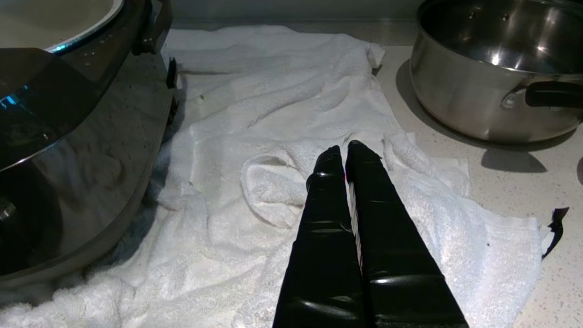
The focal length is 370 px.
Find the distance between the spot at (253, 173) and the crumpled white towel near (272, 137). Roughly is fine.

0.08 m

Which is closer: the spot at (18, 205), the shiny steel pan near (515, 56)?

The spot at (18, 205)

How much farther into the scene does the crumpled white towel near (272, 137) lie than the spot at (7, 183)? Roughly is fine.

0.23 m

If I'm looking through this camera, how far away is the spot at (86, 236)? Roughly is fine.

0.29 m

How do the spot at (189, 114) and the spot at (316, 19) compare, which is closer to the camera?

The spot at (189, 114)

